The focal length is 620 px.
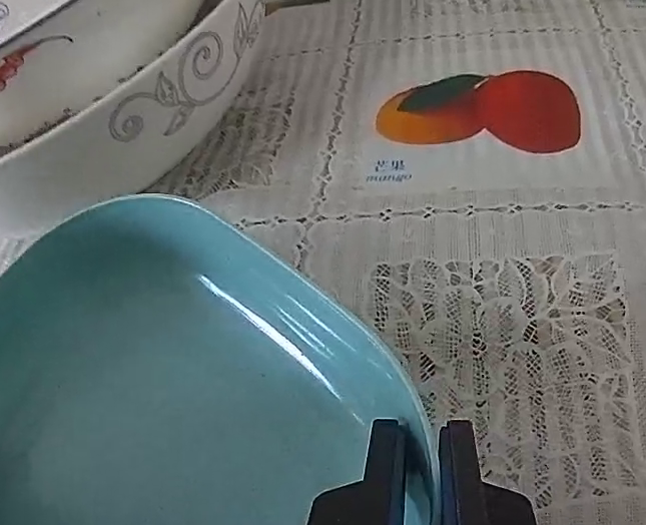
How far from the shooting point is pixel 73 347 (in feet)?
0.58

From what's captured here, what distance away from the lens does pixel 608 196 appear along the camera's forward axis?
20.3 cm

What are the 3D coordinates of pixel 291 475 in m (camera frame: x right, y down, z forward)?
(-0.009, 0.053, 0.148)

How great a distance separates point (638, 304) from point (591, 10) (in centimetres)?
17.8

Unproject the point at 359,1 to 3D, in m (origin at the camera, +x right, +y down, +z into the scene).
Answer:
(0.016, -0.145, 0.322)

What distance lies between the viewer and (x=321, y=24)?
0.32 m

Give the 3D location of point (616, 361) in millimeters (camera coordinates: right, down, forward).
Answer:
(86, 29, 167)

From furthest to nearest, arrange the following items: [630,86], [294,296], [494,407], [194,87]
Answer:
1. [630,86]
2. [194,87]
3. [494,407]
4. [294,296]

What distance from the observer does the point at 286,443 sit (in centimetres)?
15.2

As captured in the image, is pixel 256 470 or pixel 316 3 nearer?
pixel 256 470

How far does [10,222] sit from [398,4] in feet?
0.73

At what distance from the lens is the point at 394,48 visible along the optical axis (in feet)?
0.93

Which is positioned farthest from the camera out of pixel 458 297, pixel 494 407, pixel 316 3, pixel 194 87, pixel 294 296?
pixel 316 3

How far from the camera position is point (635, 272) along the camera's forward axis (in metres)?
0.18

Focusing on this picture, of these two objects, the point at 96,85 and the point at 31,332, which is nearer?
the point at 31,332

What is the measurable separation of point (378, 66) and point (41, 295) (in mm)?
183

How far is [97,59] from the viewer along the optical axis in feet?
0.67

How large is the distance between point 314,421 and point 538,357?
71mm

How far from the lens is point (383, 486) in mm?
97

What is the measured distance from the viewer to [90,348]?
0.18 metres

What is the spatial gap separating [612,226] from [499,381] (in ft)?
0.23

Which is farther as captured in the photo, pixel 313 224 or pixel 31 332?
pixel 313 224

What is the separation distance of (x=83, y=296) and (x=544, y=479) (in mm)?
143
